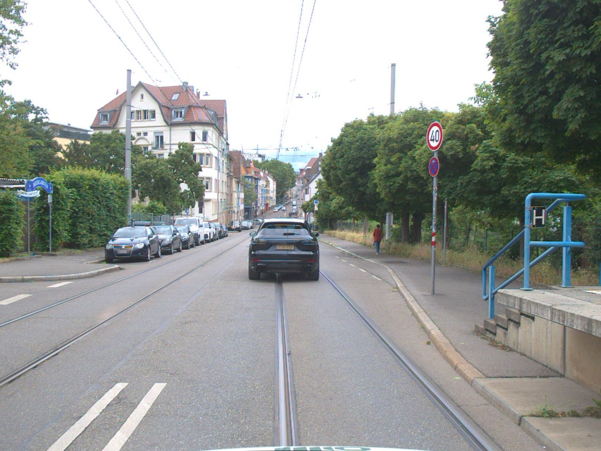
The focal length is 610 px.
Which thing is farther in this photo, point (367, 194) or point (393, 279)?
point (367, 194)

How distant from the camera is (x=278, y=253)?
15728 millimetres

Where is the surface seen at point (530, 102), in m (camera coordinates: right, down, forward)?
(3.88, -1.98, 10.27)

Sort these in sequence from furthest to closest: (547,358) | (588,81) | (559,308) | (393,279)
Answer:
(393,279)
(588,81)
(547,358)
(559,308)

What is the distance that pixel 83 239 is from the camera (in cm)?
2919

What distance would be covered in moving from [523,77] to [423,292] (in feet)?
17.6

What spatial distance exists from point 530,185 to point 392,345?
877cm

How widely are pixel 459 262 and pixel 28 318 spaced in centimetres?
1690

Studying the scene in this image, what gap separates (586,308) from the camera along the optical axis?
183 inches

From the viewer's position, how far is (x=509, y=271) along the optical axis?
18.3 m

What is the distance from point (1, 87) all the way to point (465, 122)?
14.8m

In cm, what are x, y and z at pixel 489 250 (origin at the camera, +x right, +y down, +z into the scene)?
(688, 85, 2224)

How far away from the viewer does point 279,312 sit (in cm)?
1111

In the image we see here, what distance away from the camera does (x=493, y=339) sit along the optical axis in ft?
26.7

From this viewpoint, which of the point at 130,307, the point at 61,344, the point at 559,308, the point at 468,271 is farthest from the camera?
the point at 468,271

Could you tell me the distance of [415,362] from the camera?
23.5ft

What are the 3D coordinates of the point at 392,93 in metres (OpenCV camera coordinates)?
(5.75, -7.84, 37.96)

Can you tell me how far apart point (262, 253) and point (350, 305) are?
14.4 feet

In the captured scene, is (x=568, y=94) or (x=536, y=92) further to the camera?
(x=536, y=92)

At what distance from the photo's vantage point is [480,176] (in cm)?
1705

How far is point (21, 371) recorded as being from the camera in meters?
6.52

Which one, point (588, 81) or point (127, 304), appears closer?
point (588, 81)

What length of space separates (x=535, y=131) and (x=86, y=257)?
808 inches
